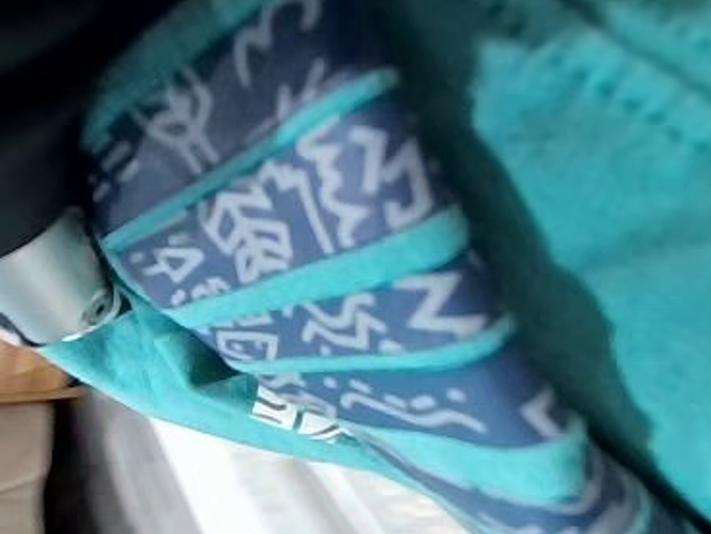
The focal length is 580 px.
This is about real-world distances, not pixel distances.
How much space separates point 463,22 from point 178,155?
0.033 m

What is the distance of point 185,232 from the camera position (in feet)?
0.198

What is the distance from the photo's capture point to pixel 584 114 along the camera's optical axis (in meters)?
0.058

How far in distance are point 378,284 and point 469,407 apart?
17 millimetres

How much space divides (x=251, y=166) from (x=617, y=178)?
0.034 meters

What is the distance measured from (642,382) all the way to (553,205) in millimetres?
22

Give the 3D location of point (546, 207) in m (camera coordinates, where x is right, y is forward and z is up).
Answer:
(0.019, 0.062, 0.006)

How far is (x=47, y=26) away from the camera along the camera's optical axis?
0.047 m

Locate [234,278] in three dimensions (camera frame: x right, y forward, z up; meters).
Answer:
(-0.013, 0.062, -0.001)

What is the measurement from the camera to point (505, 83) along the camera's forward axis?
61 millimetres

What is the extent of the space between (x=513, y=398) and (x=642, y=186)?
0.023 metres

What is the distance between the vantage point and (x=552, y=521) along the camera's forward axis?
6.8 cm

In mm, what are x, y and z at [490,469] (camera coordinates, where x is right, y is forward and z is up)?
(14, 67, -22)

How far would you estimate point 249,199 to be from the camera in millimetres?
56

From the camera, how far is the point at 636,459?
73 millimetres

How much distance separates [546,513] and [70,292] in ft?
0.199

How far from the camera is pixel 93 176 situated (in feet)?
0.197

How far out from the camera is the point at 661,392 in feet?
0.222
